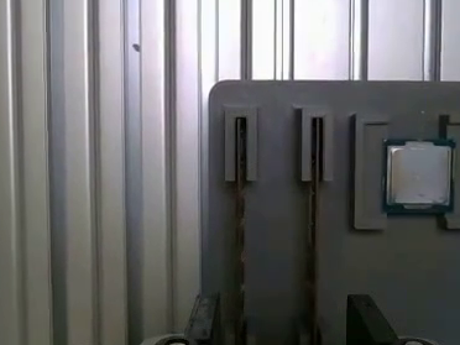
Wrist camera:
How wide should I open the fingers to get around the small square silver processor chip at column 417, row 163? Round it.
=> Maybe 3 centimeters.
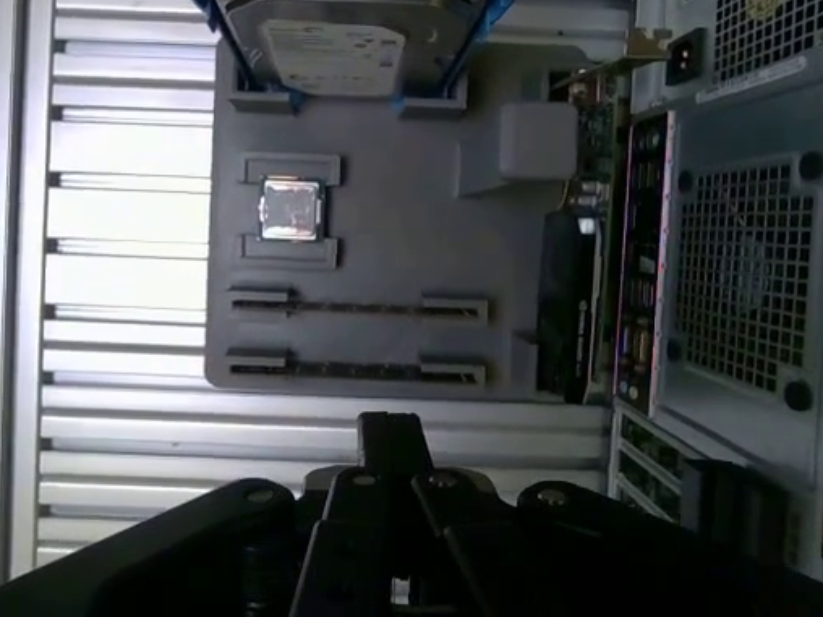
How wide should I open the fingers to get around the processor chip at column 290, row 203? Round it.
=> Maybe 3 centimeters.
